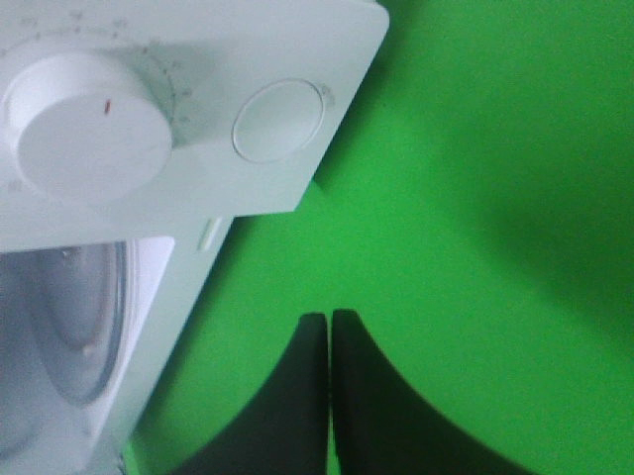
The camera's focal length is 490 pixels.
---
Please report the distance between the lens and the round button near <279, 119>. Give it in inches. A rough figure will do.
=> 7 inches, roughly.
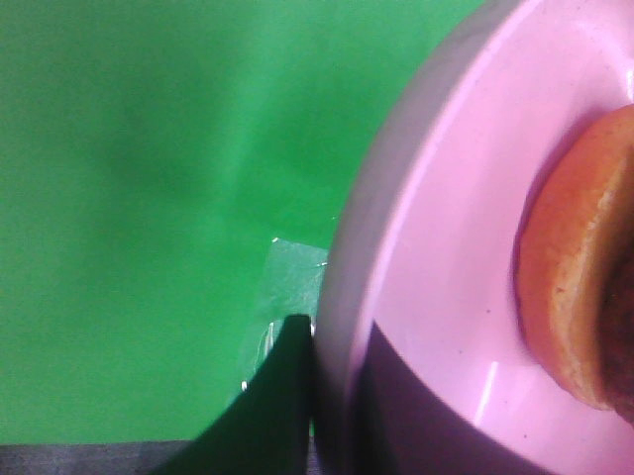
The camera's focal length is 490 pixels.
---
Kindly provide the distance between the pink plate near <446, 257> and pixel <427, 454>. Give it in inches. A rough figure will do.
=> Approximately 3 inches.
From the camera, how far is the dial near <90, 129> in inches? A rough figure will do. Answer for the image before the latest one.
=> 5 inches from the camera.
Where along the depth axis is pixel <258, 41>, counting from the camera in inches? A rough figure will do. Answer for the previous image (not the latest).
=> Close to 6 inches.
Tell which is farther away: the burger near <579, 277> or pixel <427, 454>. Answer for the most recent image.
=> The burger near <579, 277> is further away.
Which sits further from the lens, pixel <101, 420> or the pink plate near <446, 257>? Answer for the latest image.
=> It's pixel <101, 420>.
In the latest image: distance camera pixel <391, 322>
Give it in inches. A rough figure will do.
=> It's roughly 5 inches from the lens.
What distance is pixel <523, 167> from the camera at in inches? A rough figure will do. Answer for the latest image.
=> Approximately 5 inches.
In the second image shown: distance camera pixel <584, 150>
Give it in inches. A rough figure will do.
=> Looks like 6 inches.
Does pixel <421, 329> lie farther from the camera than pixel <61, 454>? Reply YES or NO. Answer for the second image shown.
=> NO
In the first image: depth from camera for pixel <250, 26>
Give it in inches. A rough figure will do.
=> It's about 5 inches away.
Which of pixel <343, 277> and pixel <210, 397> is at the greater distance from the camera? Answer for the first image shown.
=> The more distant is pixel <210, 397>.
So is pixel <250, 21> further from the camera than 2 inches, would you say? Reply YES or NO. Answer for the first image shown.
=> YES
